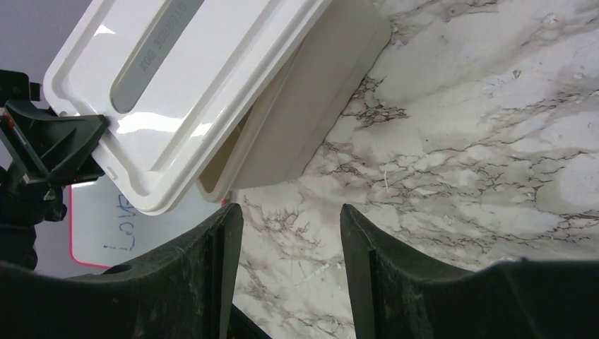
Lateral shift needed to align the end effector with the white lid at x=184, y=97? Left by 10.1cm
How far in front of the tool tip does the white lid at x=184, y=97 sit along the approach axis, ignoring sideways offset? 14.9cm
